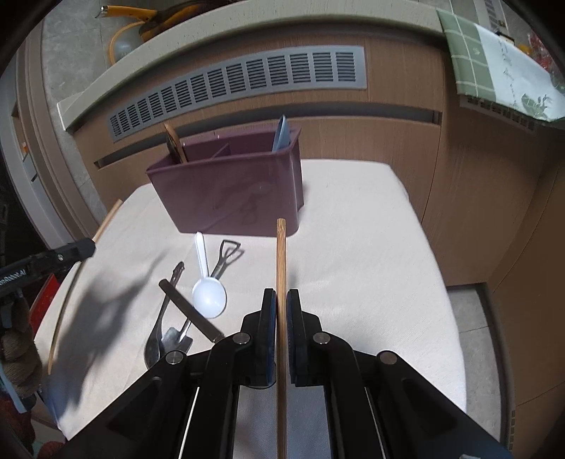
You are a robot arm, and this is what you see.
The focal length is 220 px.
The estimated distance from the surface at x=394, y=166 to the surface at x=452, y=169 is 0.141 meters.
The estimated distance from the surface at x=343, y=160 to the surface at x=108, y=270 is 0.449 meters.
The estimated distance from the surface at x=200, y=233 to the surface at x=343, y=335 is 0.220 meters.
